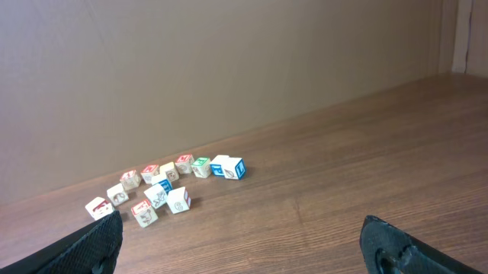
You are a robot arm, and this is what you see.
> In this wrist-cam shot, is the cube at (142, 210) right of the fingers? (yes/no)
no
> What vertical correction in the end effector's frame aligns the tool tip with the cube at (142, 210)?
210 mm down
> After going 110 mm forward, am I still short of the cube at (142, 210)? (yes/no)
yes
